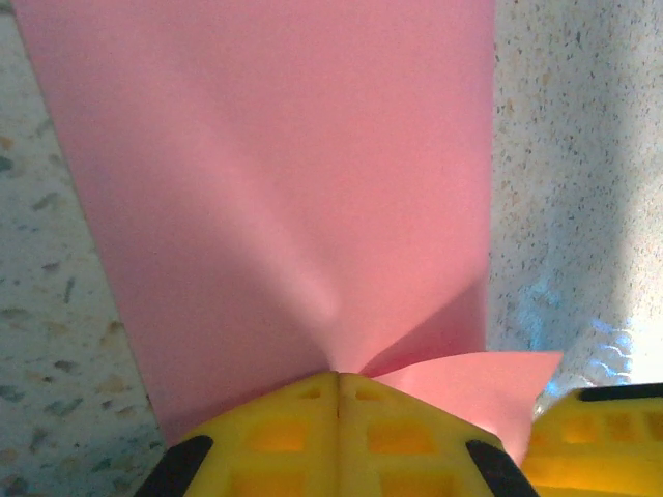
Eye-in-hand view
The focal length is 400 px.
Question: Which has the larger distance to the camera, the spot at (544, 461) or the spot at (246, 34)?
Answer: spot at (544, 461)

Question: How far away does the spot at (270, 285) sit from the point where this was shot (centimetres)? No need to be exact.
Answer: 8

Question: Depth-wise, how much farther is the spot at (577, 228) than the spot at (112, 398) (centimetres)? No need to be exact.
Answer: 11

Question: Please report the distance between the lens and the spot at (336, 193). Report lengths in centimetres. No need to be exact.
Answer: 8

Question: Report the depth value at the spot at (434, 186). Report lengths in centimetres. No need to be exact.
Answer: 10

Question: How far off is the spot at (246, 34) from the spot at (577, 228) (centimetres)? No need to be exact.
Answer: 17

